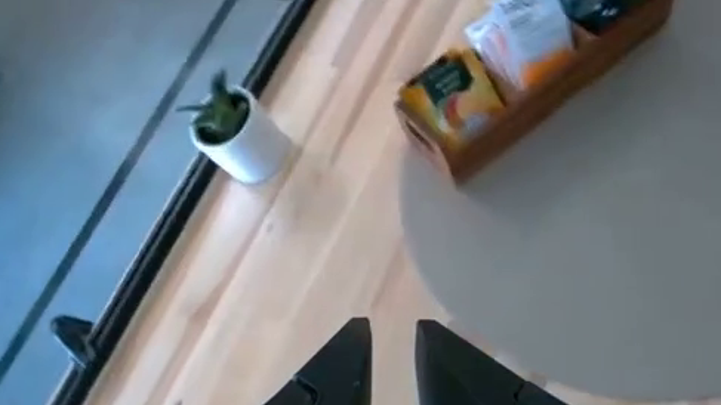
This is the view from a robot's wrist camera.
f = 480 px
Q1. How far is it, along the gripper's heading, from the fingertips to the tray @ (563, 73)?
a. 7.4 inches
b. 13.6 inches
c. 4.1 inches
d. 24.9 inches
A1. b

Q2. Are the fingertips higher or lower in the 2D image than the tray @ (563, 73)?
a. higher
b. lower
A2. b

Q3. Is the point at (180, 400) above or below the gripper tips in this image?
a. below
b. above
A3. a

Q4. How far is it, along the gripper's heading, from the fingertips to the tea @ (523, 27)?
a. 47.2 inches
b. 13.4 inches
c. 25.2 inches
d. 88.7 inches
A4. b

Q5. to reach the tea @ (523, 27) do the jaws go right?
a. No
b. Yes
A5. b

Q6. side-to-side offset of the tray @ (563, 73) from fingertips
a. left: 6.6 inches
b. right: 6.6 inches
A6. b

